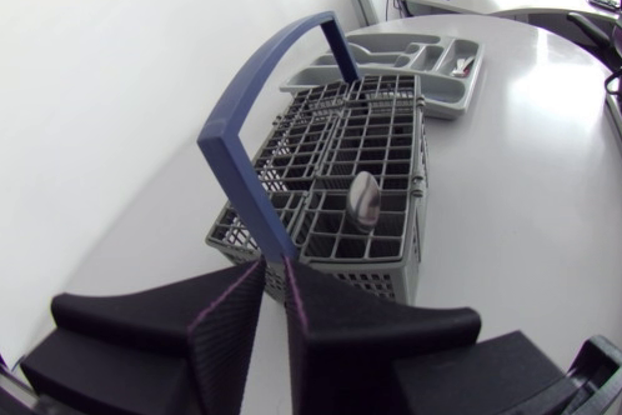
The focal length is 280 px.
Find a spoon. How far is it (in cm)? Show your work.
Position in the image: (364, 199)
Edge pixels: (363, 171), (363, 230)
Size in the image = 230 - 171 = 59 px
Actual size ~ 3.4 cm
Distance = focal length * actual size / size in the image = 280 * 3.4 / 59 = 16.1 cm
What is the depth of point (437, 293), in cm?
21.8
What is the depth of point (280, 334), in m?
0.25
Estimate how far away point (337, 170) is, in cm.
20.9
